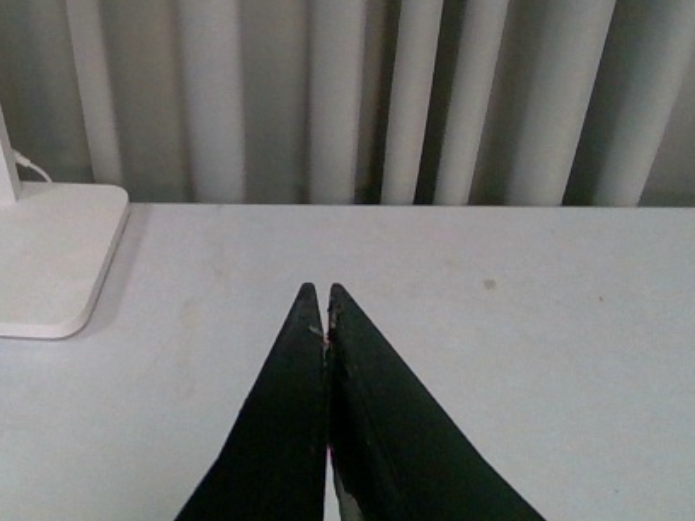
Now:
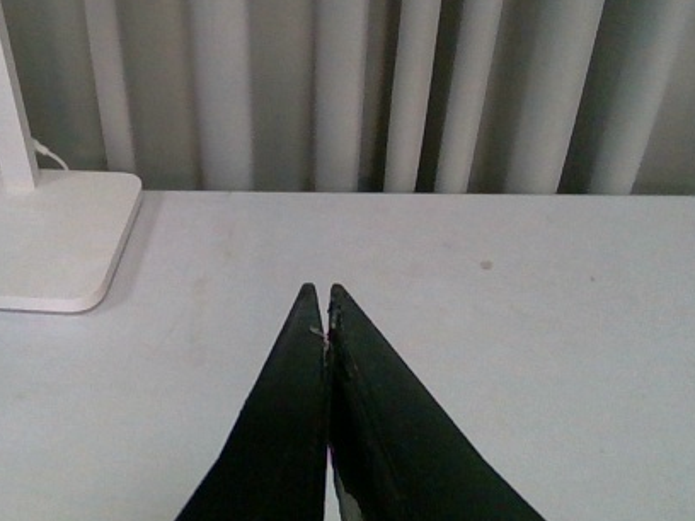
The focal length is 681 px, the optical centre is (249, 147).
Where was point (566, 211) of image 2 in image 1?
[572, 225]
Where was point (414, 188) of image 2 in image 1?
[413, 200]
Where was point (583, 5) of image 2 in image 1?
[591, 11]
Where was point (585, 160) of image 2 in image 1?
[591, 171]
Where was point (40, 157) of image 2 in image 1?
[20, 169]
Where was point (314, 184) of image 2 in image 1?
[308, 196]
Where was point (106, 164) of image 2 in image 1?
[92, 175]
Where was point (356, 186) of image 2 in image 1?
[353, 198]
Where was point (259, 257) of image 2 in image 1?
[252, 276]
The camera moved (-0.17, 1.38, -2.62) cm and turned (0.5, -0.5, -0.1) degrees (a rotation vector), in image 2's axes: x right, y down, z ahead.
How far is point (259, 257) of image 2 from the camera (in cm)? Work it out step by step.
Same point in image 1: (252, 276)
Lens distortion: small
Without the rotation = (252, 276) rotated by (-0.5, 0.5, 0.1) degrees = (258, 282)
Parallax in y = 282 - 257 = 25 px
Pixels from centre = 282 - 147 = 135 px
Depth = (focal length * move down - pixels from centre * move ahead) / parallax = (681 * 1.38 - 135 * (-2.62)) / 25 = (939.78 - (-353.7)) / 25 = 1293.48 / 25 = 51.7 cm
